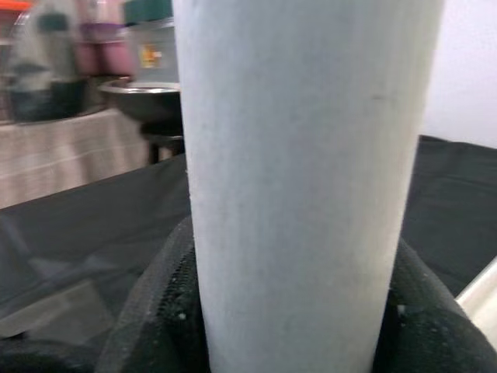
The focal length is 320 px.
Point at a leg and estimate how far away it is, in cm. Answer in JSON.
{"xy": [304, 155], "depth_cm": 4.9}
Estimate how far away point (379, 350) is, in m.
0.064
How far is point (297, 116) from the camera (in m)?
0.047
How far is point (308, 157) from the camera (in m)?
0.049
